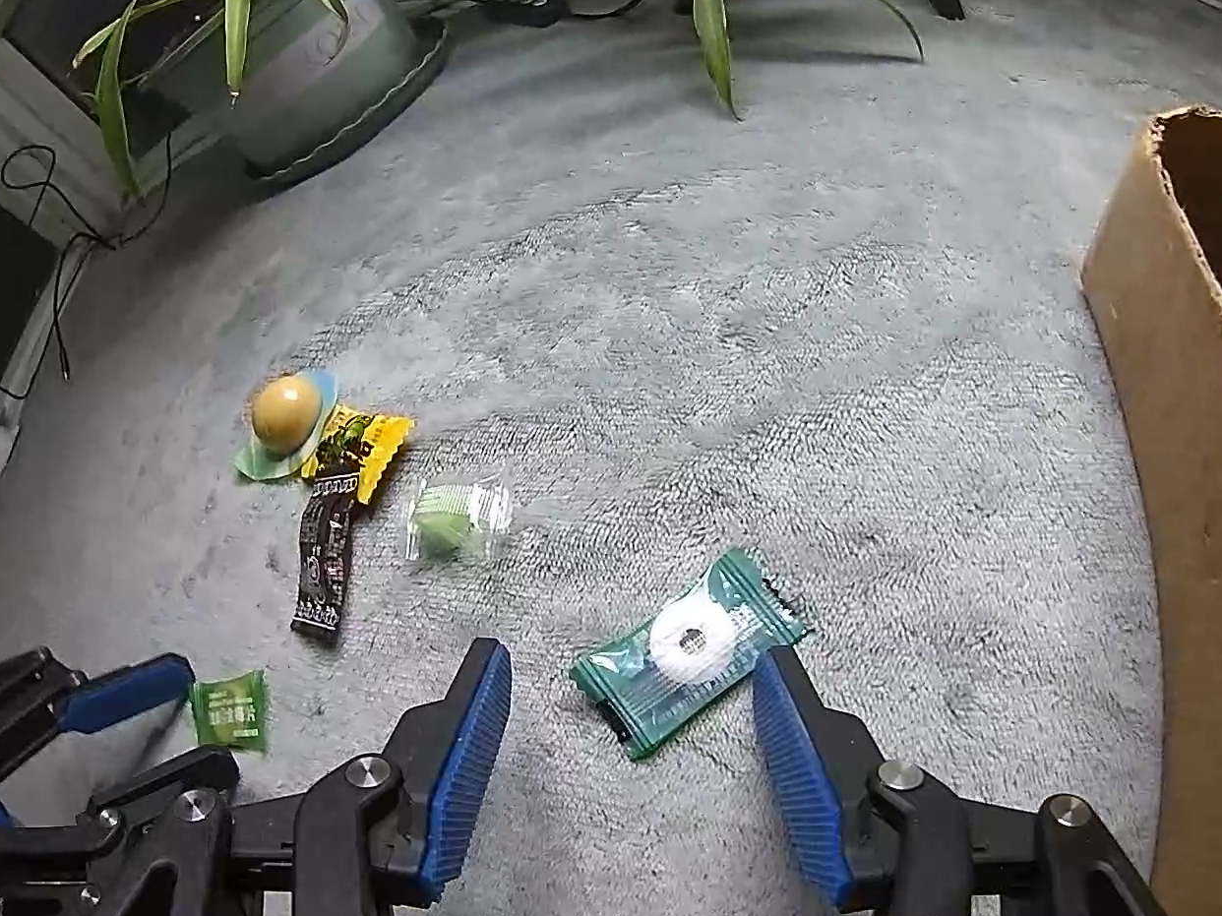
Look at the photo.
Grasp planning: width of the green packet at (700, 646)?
Probably around 0.023 meters.
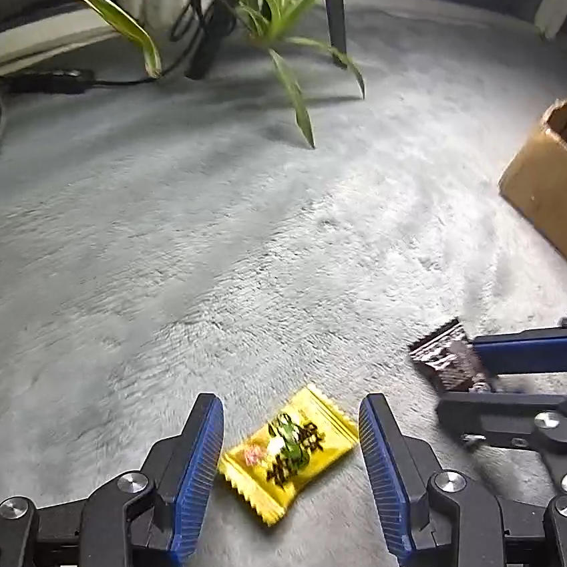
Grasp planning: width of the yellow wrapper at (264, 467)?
Probably around 0.024 meters.
